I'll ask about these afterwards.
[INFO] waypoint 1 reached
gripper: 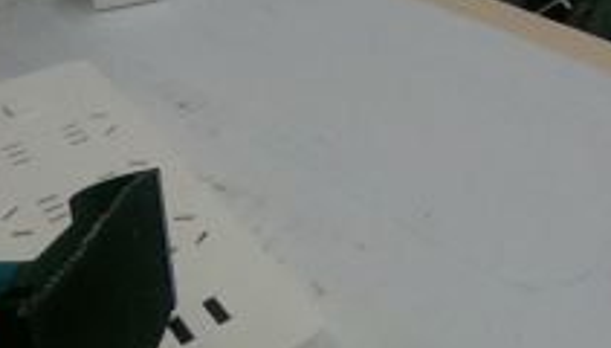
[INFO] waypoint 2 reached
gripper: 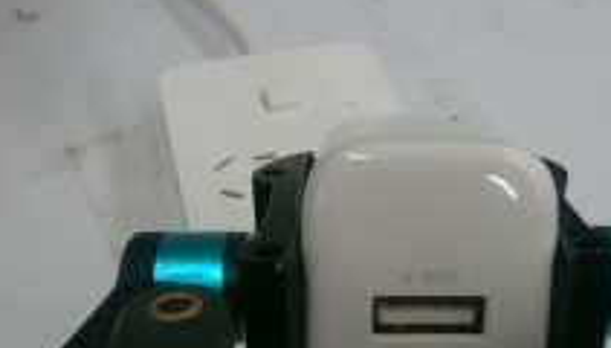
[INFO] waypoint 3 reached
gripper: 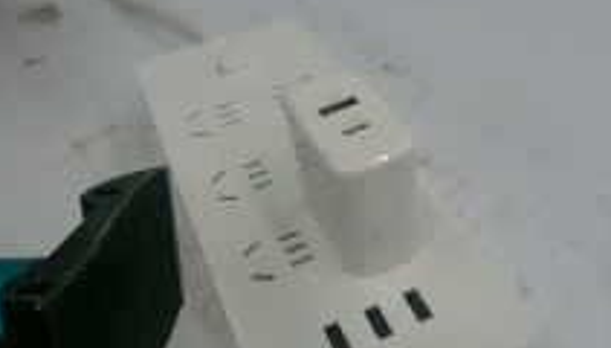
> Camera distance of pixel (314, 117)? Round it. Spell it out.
Nineteen centimetres.
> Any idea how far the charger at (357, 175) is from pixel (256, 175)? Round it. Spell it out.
Eight centimetres.
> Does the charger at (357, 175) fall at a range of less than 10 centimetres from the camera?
No.
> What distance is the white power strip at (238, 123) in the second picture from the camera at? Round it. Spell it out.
Twenty-three centimetres.
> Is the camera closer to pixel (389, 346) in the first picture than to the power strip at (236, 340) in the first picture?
No.
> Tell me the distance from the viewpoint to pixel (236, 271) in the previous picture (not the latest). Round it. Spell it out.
Eight centimetres.
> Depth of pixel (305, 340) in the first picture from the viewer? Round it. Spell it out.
Twenty-one centimetres.
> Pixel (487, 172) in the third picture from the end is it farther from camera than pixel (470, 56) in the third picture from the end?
No.
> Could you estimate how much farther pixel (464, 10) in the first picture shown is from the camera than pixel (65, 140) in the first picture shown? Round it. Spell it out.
Eighteen centimetres.
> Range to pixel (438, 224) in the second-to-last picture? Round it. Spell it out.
Eight centimetres.
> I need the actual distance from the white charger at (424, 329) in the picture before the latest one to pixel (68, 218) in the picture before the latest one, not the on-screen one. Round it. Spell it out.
Nineteen centimetres.
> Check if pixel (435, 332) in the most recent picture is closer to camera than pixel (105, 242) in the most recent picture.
No.
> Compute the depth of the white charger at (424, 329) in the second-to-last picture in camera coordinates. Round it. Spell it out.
Eight centimetres.
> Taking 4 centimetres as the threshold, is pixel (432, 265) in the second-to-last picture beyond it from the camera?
Yes.
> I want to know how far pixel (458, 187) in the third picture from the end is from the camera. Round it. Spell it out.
Thirty-one centimetres.
